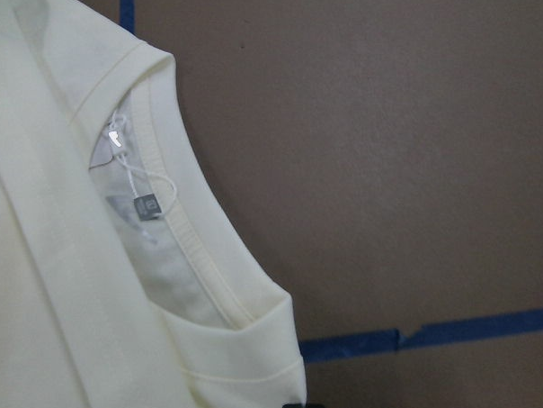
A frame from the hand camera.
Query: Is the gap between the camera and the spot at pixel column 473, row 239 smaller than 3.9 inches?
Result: no
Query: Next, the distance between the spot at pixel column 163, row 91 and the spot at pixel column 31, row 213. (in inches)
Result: approximately 3.9 inches
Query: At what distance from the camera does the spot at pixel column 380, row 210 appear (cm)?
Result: approximately 21.8 centimeters
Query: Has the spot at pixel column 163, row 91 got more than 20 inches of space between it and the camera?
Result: no
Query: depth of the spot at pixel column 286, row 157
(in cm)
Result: approximately 23.3 centimeters
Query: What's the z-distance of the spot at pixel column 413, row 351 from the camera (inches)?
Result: approximately 7.5 inches
